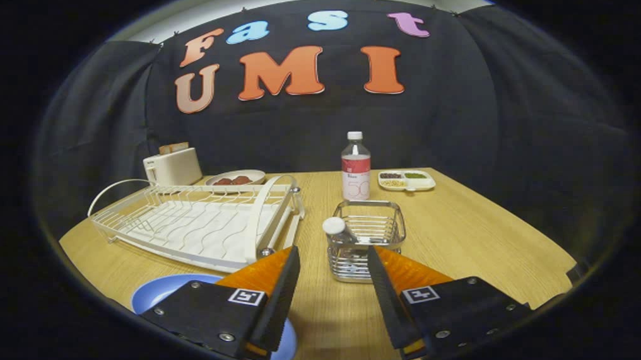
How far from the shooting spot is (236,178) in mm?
654

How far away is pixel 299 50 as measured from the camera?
2.272 ft

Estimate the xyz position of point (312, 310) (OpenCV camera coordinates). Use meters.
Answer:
(-0.010, 0.163, 0.182)

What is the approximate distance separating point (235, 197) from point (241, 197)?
0.018 meters

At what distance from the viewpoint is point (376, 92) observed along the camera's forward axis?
0.716 m

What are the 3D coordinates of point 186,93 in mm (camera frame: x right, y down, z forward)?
(-683, -498, 796)

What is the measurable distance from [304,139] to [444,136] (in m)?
0.584

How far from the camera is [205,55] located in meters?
0.728

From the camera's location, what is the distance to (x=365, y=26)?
62.8 centimetres

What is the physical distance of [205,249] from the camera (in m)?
0.284

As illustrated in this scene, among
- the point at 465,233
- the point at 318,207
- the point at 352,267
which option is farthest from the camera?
the point at 318,207

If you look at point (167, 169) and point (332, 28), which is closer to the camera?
point (167, 169)

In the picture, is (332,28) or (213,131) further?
(213,131)

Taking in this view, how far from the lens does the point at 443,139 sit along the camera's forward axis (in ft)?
2.421

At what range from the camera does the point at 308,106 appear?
2.497ft

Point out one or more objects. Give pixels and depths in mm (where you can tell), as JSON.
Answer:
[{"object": "wire basket", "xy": [387, 222]}, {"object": "blue plate", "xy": [166, 289]}, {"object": "worktop", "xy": [471, 233], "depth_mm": 291}]

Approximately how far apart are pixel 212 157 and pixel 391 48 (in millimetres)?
966

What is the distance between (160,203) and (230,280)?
1.786 feet
